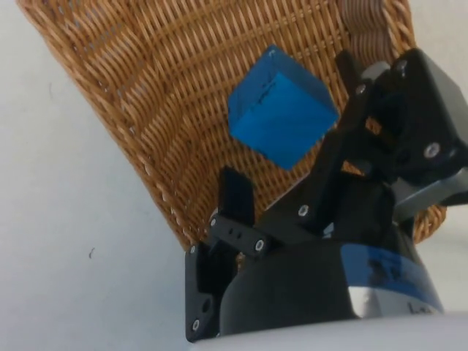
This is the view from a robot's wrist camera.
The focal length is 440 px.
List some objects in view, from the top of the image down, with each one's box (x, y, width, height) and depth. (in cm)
1. brown wicker basket: [18, 0, 397, 248], 31.1 cm
2. blue cube: [228, 46, 111, 124], 26.9 cm

